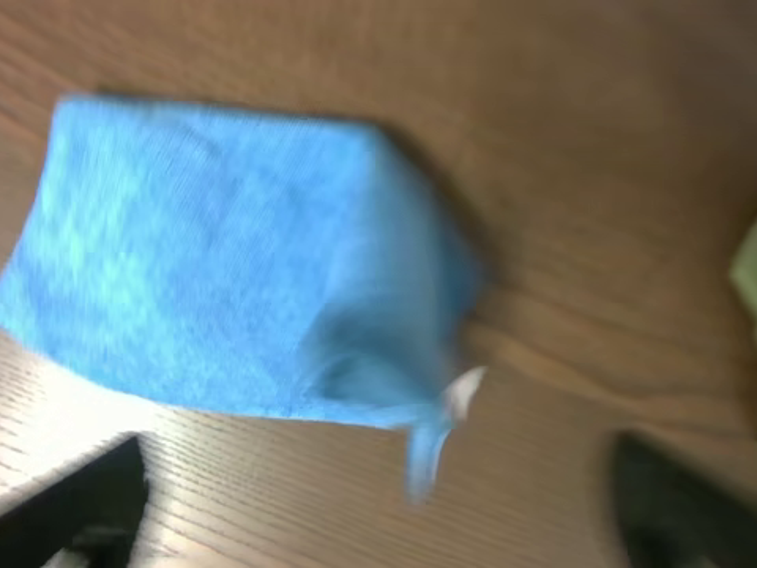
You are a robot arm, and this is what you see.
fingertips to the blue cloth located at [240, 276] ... 0.214 m
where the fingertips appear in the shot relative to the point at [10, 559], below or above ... above
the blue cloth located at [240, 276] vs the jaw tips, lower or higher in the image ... higher
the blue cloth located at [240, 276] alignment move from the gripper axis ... left: 0.076 m; down: 0.048 m
